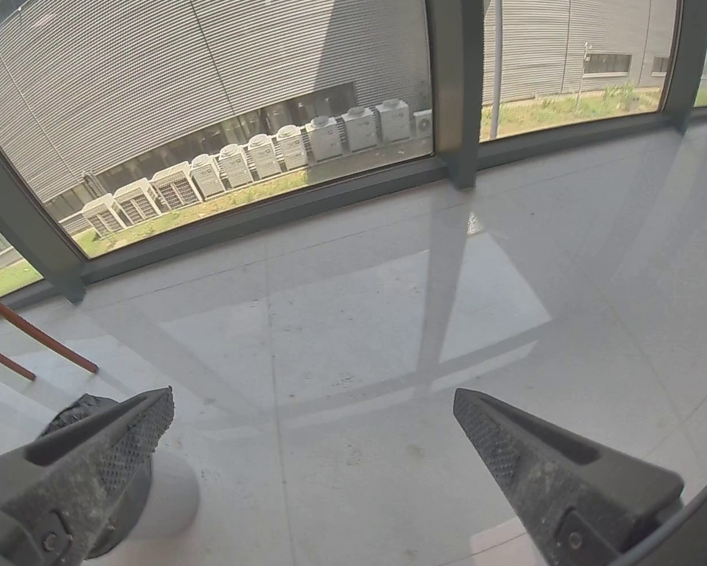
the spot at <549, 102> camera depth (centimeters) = 88
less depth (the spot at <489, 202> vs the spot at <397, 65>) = spot at <397, 65>
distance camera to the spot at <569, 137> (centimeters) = 93
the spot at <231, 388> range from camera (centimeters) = 61
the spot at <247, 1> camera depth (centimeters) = 48
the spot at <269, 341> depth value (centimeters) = 68
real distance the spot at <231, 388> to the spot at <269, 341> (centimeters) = 14
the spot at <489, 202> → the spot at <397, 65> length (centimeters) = 49
